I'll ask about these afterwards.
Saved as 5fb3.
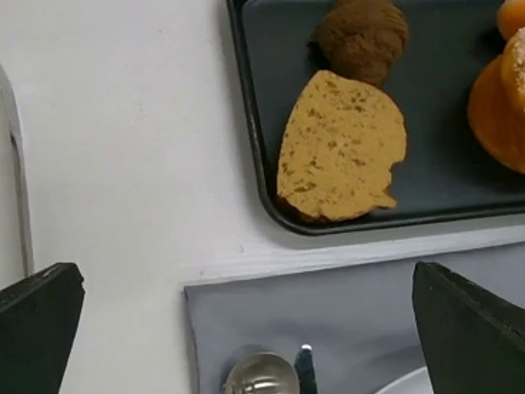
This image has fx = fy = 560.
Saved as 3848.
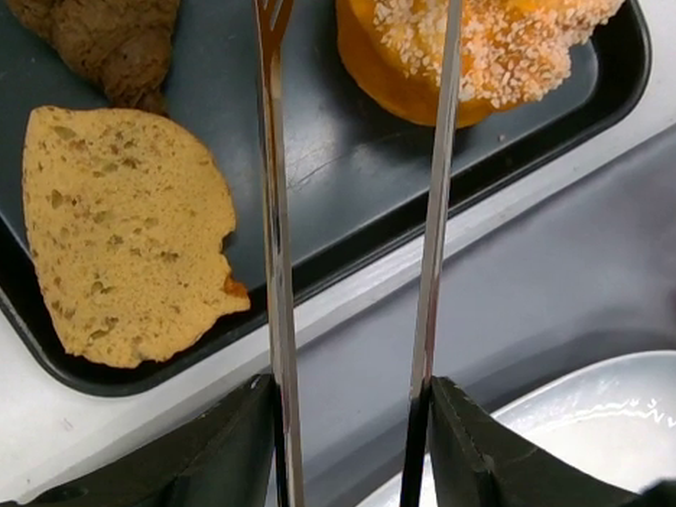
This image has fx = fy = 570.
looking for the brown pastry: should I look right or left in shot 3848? left
